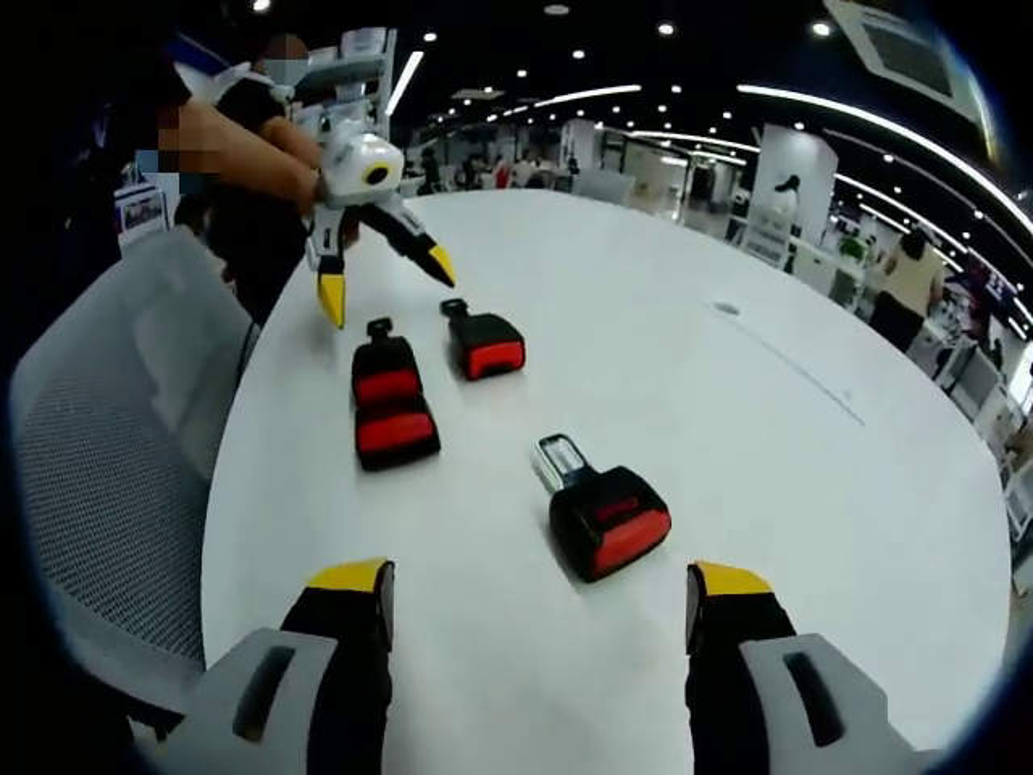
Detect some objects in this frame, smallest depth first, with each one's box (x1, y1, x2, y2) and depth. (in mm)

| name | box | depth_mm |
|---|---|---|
| black red seatbelt buckle | [537, 434, 671, 583] | 146 |
| black red seatbelt buckle | [355, 394, 441, 471] | 189 |
| black red seatbelt buckle | [352, 318, 423, 407] | 228 |
| black red seatbelt buckle | [441, 299, 526, 381] | 258 |
| gray mesh chair | [571, 168, 636, 207] | 1438 |
| gray mesh chair | [741, 205, 793, 270] | 2557 |

